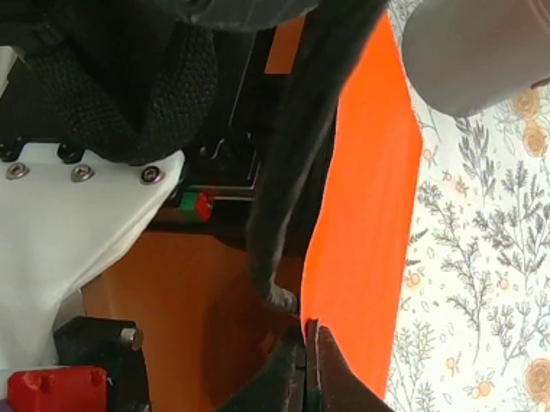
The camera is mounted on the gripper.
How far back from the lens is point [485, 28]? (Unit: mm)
398 mm
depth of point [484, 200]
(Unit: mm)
494 mm
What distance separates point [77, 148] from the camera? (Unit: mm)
154 mm
